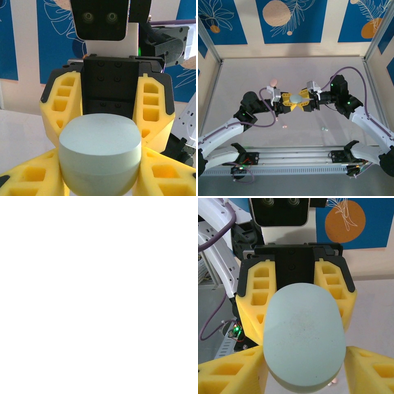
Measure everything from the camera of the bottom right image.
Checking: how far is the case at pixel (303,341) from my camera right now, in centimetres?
7.7 cm.

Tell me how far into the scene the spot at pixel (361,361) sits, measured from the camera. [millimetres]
70 mm.

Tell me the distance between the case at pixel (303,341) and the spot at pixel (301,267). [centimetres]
9.3 cm.

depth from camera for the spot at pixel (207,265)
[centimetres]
75.3 cm.

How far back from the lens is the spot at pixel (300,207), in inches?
5.3 in.

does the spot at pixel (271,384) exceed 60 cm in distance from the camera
Nope.

